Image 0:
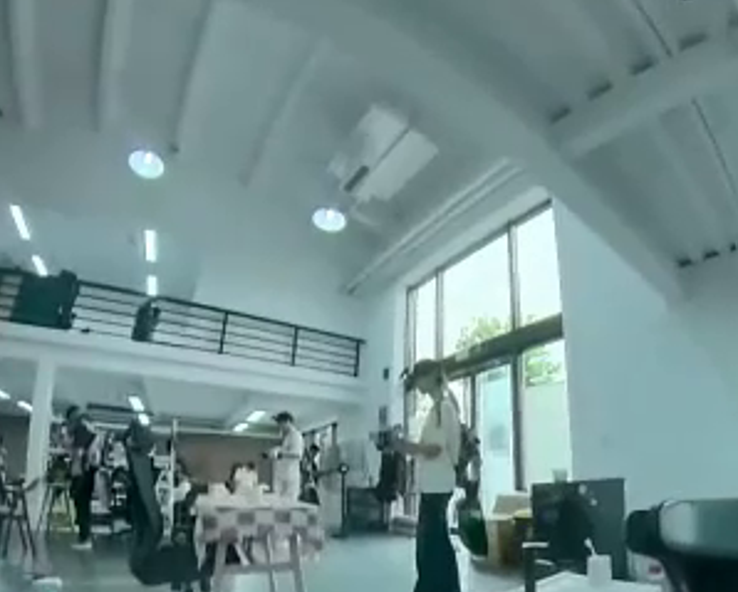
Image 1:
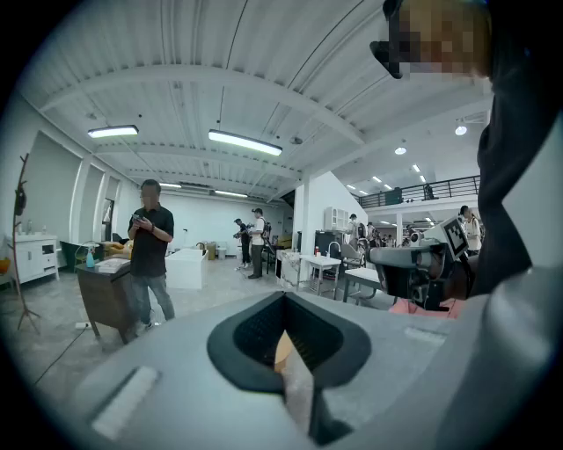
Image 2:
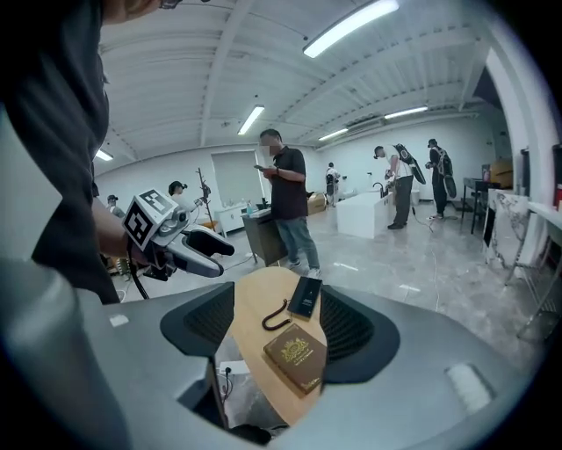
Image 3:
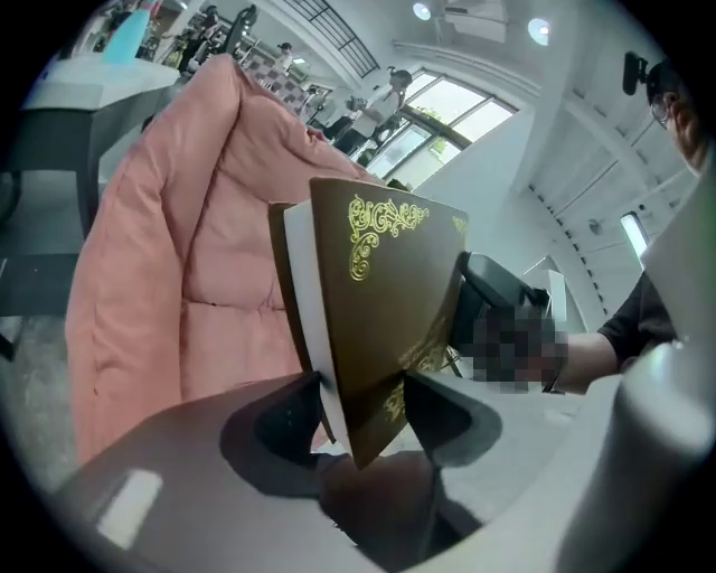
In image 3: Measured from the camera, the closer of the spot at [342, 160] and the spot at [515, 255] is the spot at [342, 160].
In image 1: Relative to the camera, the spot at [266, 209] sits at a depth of 6.0 meters.
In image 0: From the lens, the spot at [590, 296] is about 3.4 meters away.
